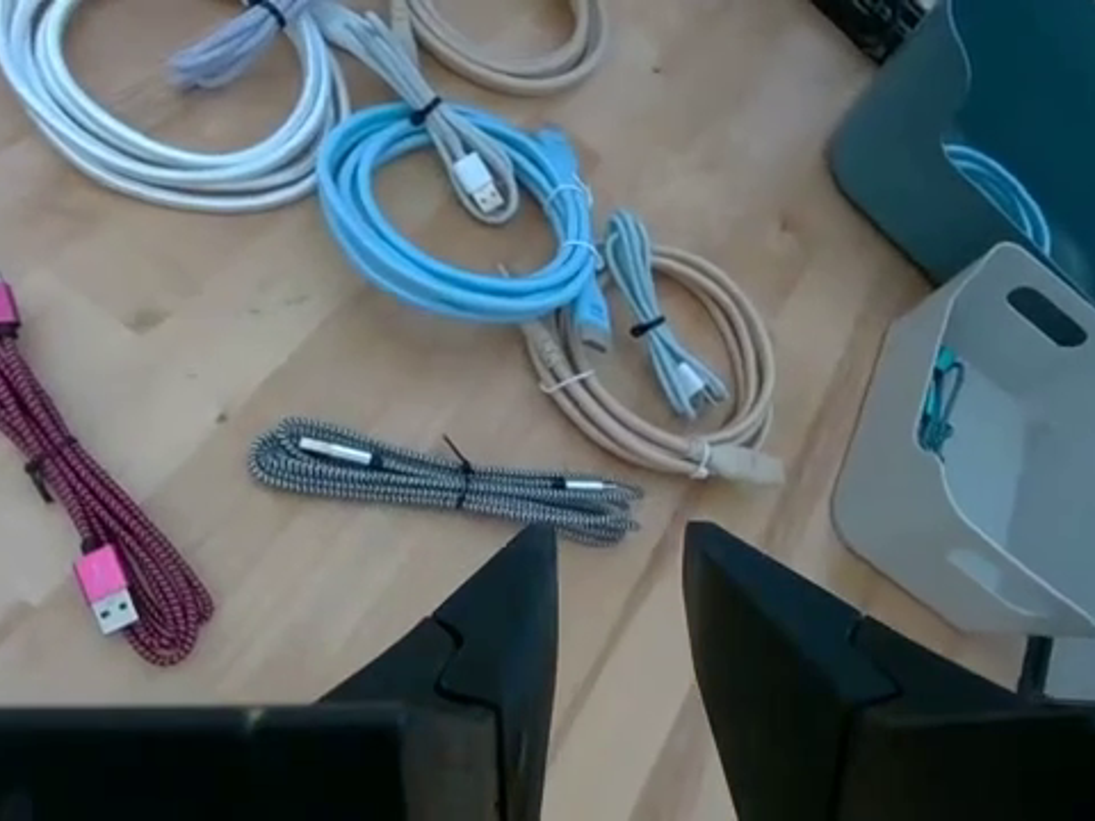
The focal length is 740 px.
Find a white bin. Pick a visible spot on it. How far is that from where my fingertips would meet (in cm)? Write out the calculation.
Where the fingertips would meet: at (617, 547), depth ~ 11.0 cm
White bin: at (1041, 546), depth ~ 43.0 cm
Forward = object depth - fingertip depth = 43.0 - 11.0 = 32.0 cm
Right of the fingertips ~ 27.9 cm
Down from the fingertips ~ 5.6 cm
Distance = sqrt(forward**2 + right**2 + down**2) = sqrt(32.0**2 + 27.9**2 + 5.6**2) = 42.8 cm
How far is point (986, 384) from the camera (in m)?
0.495
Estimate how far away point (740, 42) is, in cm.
52.2
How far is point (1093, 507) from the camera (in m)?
0.417
